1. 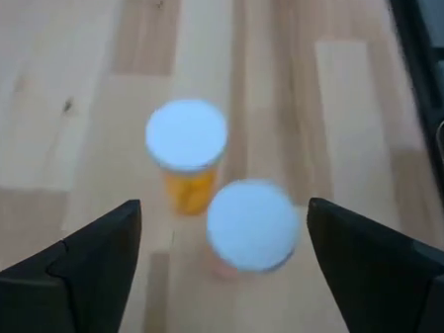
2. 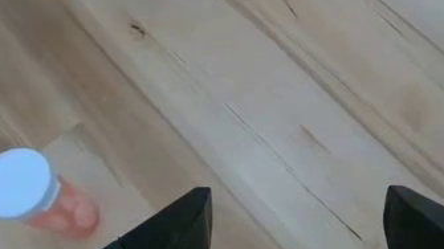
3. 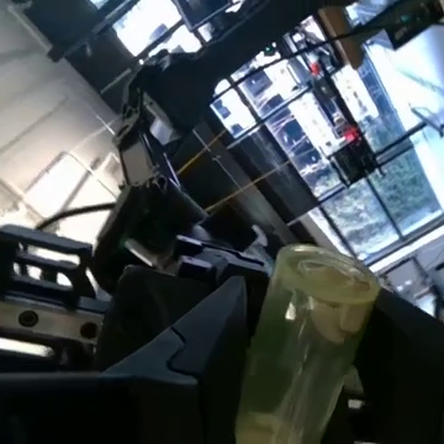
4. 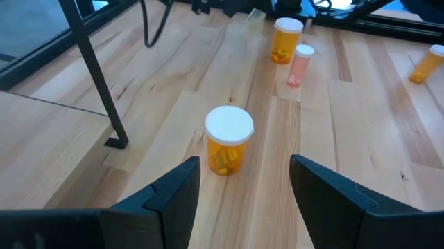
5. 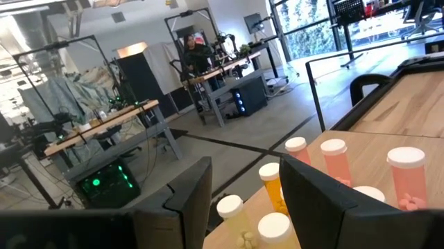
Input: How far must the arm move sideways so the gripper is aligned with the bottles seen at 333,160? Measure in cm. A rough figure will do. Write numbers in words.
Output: eleven centimetres to the right
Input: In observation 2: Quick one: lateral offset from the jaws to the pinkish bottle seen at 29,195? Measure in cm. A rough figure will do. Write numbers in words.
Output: nine centimetres to the left
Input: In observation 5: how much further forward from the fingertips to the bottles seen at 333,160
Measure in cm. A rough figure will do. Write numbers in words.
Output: thirteen centimetres
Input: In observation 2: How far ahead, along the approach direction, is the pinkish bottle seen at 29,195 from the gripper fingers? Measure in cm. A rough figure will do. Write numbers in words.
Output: four centimetres
